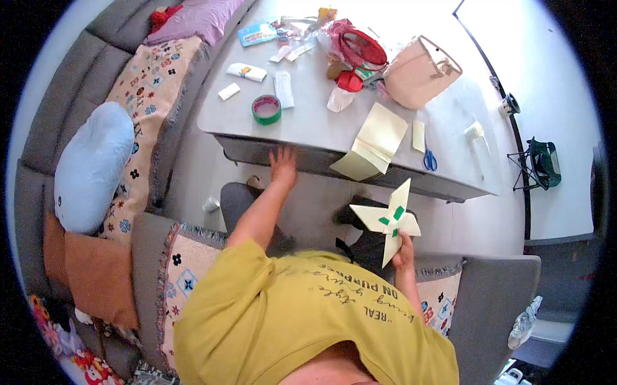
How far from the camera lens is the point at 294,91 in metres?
0.593

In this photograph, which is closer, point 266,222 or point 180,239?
point 266,222

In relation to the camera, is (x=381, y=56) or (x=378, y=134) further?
(x=378, y=134)

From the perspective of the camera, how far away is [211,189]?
42.47 inches

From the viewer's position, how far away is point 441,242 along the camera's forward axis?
1192mm

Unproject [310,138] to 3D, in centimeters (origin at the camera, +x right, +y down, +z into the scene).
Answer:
(1.2, -16.4, 57.9)

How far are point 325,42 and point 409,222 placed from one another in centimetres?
66.3

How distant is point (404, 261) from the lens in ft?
1.588

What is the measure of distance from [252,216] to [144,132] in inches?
28.41

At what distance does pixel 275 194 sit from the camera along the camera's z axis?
1.598ft

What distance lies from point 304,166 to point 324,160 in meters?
0.067

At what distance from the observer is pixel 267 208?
0.435 meters

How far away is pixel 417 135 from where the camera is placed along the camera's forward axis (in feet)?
1.990

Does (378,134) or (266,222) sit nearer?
(266,222)

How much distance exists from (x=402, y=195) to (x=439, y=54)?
19.86 inches

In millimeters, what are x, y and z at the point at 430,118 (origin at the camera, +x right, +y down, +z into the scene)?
(500, -300, 637)

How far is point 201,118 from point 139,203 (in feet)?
1.716

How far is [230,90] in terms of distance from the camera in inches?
22.75

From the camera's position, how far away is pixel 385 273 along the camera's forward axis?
0.509m

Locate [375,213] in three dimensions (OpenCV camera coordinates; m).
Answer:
(0.184, 0.056, 0.500)

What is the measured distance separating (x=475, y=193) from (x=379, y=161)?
0.835 m
